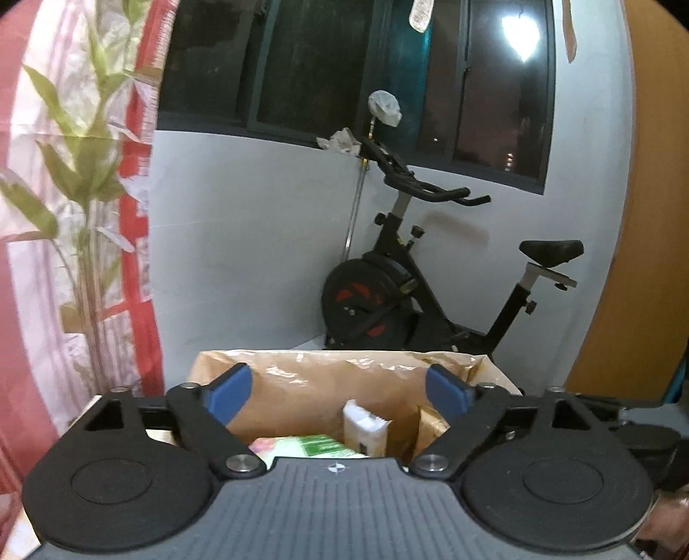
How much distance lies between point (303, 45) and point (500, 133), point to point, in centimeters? Roughly 102 centimeters
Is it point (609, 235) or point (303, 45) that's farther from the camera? Point (303, 45)
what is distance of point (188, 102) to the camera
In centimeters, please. Roughly 94 centimeters
